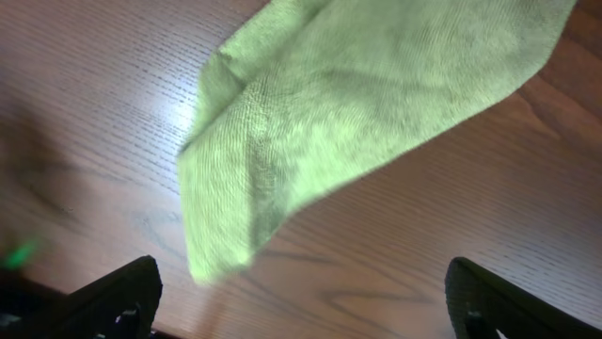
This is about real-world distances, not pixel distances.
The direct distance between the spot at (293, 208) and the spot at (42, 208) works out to 23.7 centimetres.
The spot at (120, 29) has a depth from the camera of 20.0 centimetres.
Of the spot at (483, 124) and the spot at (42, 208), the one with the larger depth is the spot at (42, 208).
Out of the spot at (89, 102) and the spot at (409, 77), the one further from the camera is the spot at (89, 102).
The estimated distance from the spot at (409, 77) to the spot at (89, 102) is 22.7 centimetres.
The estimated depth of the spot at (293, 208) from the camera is 23.7 centimetres.
